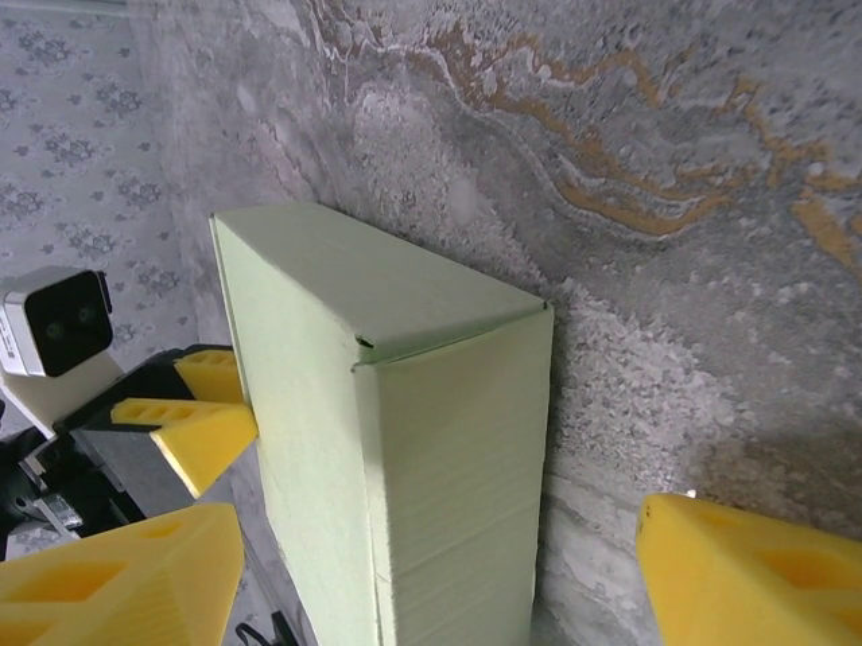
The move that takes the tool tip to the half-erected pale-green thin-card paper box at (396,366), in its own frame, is 1 centimetre left, 3 centimetres up and 1 centimetre forward.
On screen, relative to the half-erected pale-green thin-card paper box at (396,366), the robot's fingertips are lower.
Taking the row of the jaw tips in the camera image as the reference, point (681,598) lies below it.
